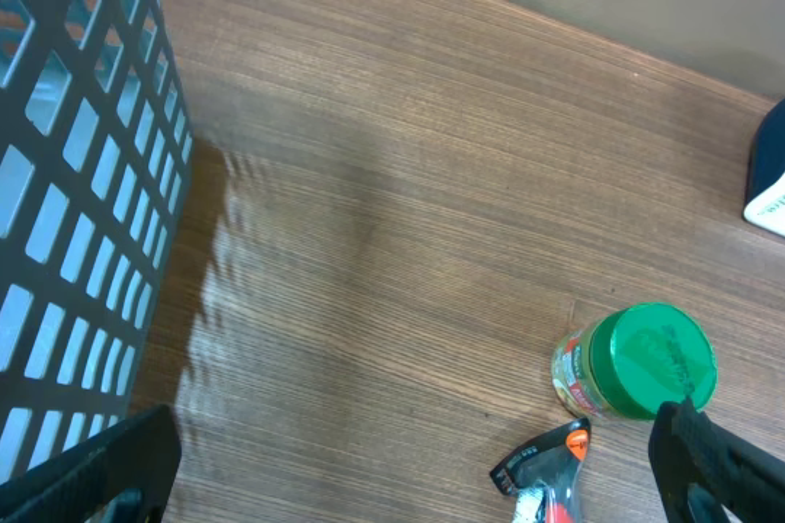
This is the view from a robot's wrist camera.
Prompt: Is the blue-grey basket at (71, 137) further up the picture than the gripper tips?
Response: yes

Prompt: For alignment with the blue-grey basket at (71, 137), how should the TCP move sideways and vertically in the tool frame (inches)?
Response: left: 4.9 in, then up: 1.5 in

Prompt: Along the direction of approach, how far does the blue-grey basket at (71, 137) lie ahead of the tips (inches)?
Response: 4.0 in

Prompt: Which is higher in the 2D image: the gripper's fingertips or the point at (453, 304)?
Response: the point at (453, 304)

